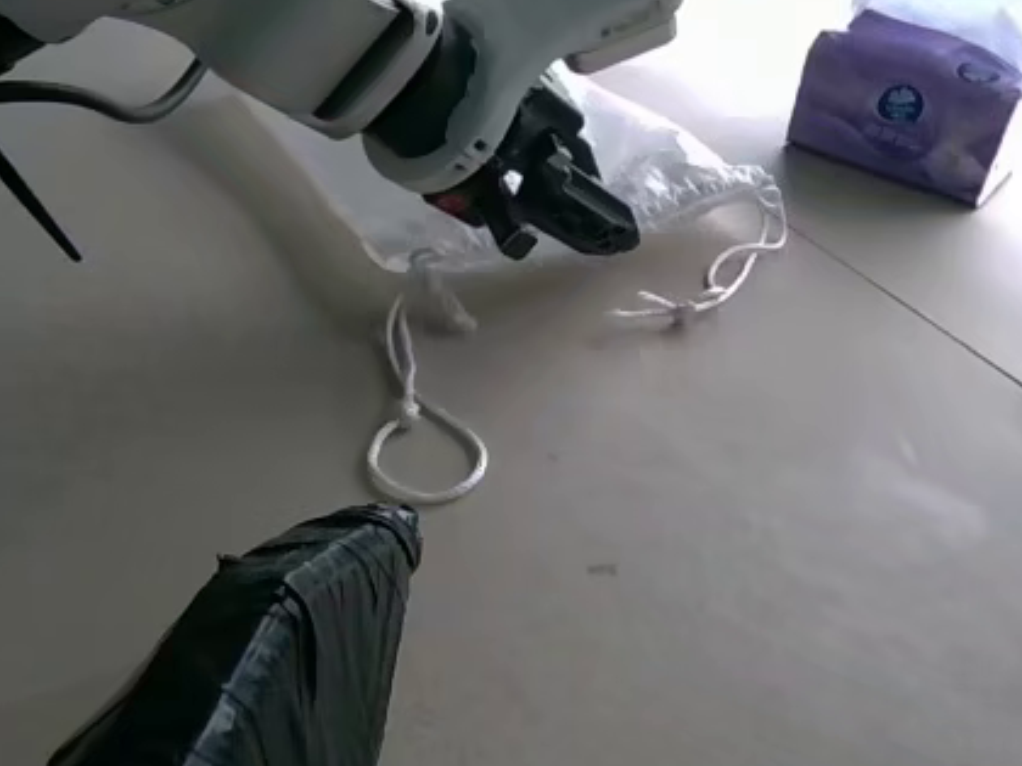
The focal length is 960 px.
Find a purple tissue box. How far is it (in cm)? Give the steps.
Position in the image: (901, 100)
Edge pixels: (806, 66), (1010, 138)
Size in pixels = √((1010 − 806)² + (138 − 66)²) = 216 px
Real size ≈ 11.7 cm
Distance from the camera = focal length × real size / size in pixels = 960 × 11.7 / 216 = 52.0 cm
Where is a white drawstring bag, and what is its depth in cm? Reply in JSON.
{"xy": [422, 261], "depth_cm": 38.0}
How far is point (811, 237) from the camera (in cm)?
46.6
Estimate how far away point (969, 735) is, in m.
0.248
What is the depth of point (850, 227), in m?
0.482
